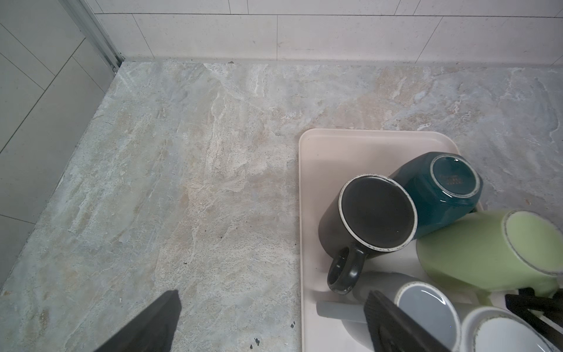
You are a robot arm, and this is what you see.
Relative to the end effector, the green mug near (475,253) falls on the right.
The green mug near (475,253) lies ahead of the gripper tips, along the gripper axis, by 3.4in.
